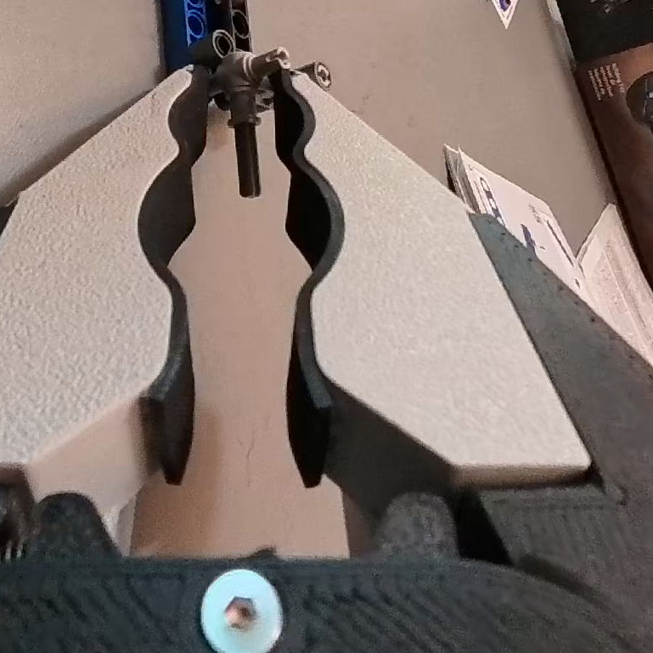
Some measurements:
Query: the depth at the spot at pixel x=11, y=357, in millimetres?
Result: Approx. 73 millimetres.
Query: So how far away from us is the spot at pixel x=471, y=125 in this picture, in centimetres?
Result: Approx. 28.9 centimetres.
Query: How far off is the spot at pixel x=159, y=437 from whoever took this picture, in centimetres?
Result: Approx. 7.7 centimetres.
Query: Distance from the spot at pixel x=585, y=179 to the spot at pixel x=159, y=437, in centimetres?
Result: Approx. 38.4 centimetres.
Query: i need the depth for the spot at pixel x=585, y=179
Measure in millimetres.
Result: Approx. 408 millimetres.
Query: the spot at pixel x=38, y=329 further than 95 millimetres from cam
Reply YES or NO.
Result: NO.
